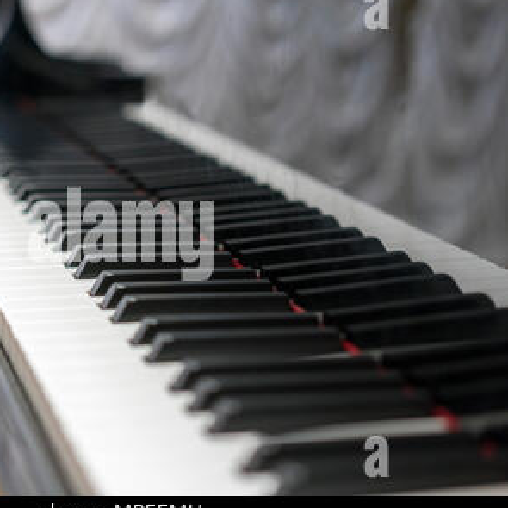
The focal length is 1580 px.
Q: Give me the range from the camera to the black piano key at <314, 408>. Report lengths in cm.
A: 66.6 cm
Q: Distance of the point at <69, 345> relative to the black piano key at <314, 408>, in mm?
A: 146 mm
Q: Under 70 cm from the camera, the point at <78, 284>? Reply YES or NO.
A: NO
